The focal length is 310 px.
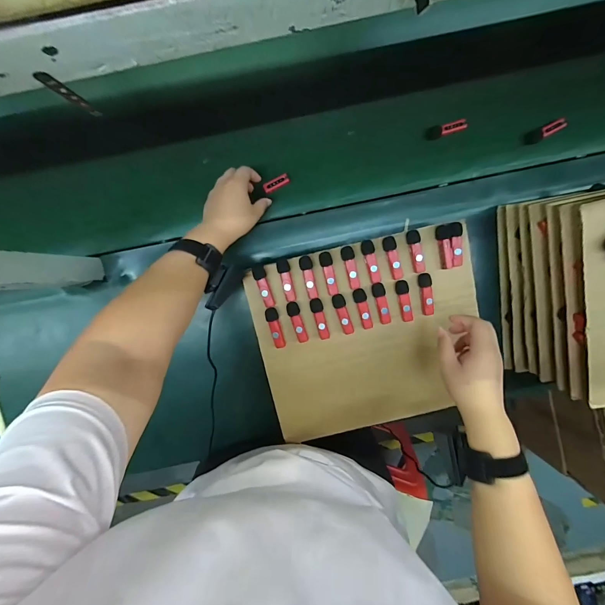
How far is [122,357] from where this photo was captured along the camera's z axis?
285 millimetres

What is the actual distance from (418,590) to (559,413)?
32.38 inches

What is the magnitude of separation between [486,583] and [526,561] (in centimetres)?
5.6

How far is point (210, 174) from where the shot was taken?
0.54 m

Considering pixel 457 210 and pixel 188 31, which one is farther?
pixel 457 210

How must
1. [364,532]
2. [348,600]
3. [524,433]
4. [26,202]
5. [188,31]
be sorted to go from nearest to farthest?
[188,31] → [348,600] → [364,532] → [26,202] → [524,433]

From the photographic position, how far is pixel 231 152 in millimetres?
532

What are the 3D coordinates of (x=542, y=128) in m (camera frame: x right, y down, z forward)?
(0.396, -0.287, 0.506)

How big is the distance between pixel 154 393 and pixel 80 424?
0.272 ft

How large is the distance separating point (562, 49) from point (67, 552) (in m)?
1.01

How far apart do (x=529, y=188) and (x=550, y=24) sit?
1.156ft

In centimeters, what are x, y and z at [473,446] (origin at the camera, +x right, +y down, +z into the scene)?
(20.1, 17.0, 36.1)

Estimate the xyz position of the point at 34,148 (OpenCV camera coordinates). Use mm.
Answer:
(-477, -275, 558)

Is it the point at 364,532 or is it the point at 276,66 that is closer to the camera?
the point at 364,532

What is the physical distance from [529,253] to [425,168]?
0.723 feet

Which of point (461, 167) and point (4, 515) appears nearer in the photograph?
point (4, 515)

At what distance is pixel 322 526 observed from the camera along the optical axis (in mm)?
266

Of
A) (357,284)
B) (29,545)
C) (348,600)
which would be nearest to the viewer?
(29,545)

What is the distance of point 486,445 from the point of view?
0.35 meters

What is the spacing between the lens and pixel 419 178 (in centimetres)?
54.1

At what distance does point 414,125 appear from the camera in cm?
51.5

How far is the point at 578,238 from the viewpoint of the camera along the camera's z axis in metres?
0.42

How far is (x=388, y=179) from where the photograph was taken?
0.55 meters
